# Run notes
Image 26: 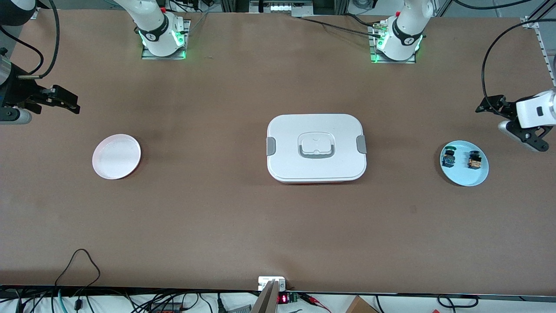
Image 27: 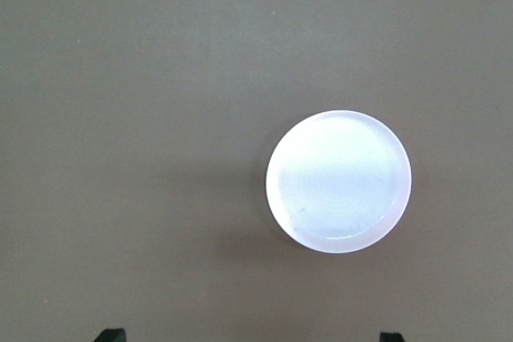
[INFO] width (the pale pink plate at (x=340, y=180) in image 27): 18.8cm
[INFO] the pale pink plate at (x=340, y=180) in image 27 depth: 56.1cm
